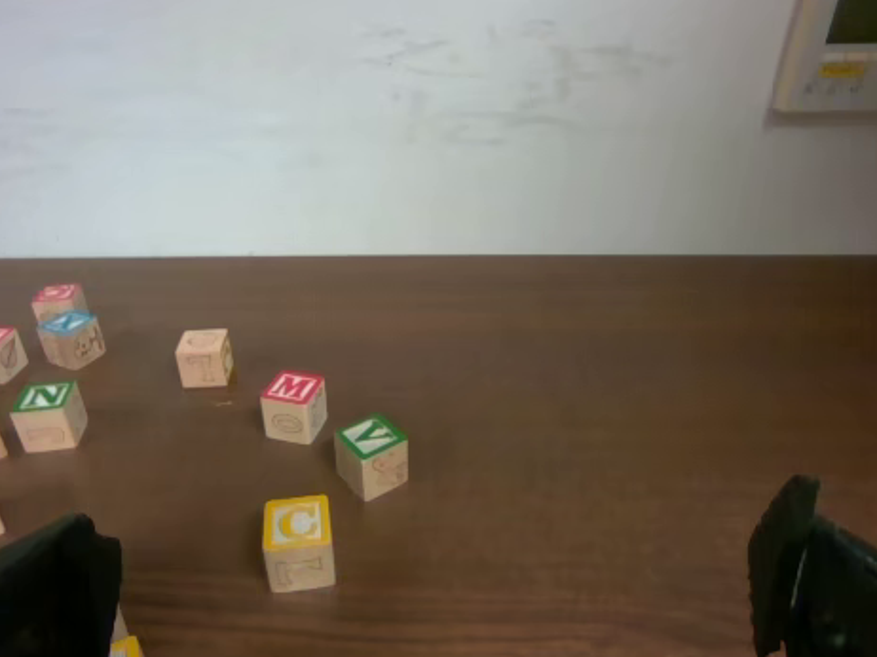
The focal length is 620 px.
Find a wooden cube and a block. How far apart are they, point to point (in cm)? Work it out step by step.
Wooden cube: pixel (297, 397), depth ≈ 36.8 cm
Block: pixel (300, 566), depth ≈ 28.2 cm
Offset across the image ≈ 6.9 cm
Depth offset = 36.8 - 28.2 = 8.6 cm
Distance = sqrt(offset across the image^2 + depth offset^2) = sqrt(6.9^2 + 8.6^2) = 11.0 cm
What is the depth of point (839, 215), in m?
0.604
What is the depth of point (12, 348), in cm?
44.2
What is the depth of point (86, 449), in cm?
37.6
